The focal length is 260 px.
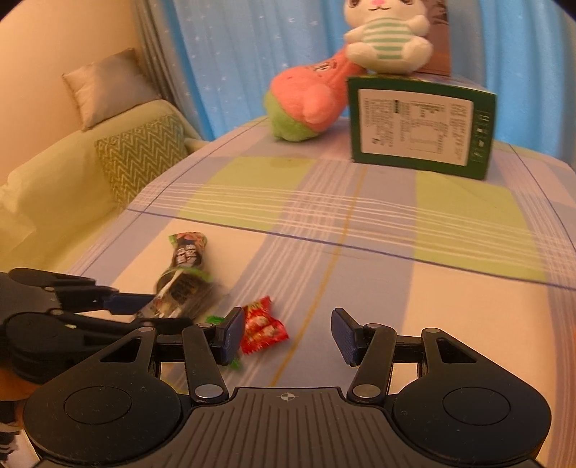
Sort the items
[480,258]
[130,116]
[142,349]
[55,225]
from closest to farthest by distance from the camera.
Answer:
[142,349], [480,258], [55,225], [130,116]

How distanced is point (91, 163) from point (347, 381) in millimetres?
1250

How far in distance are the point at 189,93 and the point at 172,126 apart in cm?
23.5

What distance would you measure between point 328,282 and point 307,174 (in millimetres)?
189

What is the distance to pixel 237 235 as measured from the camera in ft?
0.950

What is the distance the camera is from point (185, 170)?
1.473ft

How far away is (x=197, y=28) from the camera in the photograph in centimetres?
83.1

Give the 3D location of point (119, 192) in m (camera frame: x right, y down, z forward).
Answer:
(-0.726, -0.245, 0.995)

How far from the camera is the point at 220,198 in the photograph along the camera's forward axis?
1.158ft

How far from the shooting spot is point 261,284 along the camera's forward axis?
9.22 inches

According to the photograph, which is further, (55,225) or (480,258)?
(55,225)

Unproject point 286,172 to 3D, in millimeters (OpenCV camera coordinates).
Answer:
(-2, -110, 377)

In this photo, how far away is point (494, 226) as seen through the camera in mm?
231

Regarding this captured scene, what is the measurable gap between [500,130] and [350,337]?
70.4 cm

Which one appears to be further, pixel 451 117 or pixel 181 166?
pixel 181 166

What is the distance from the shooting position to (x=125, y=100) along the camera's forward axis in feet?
3.279

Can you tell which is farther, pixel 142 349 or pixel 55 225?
pixel 55 225

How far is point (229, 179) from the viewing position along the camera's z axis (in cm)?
39.0

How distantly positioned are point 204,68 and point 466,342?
130.5 centimetres

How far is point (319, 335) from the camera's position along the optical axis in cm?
18.9

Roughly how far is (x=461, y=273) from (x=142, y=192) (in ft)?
1.585

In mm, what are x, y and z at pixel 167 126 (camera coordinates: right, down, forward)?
(-529, -542, 1027)

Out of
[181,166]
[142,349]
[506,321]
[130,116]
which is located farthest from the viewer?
[130,116]
